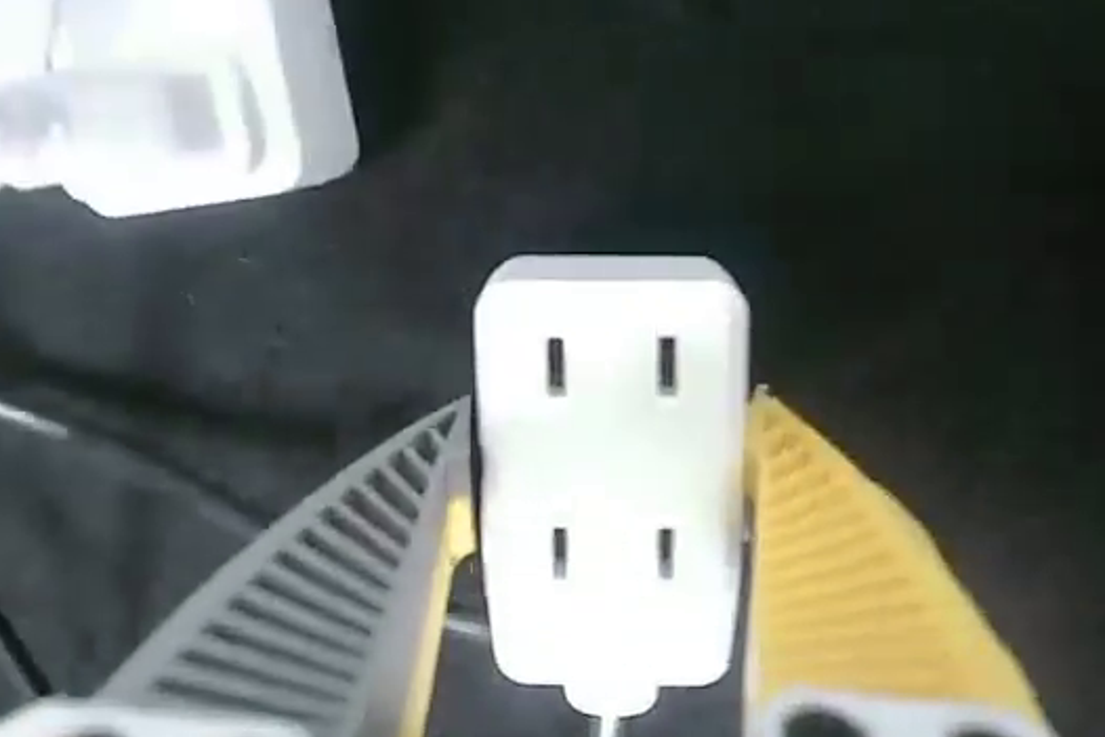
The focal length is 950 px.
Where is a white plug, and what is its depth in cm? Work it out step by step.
Position in the image: (610, 362)
Edge pixels: (611, 257), (611, 714)
Size in pixels = 714 - 257 = 457 px
Physical size ≈ 5.3 cm
Distance from the camera = focal length × physical size / size in pixels = 950 × 5.3 / 457 = 11.0 cm
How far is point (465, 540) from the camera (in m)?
0.111
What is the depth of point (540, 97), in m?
0.121
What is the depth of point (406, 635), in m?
0.092
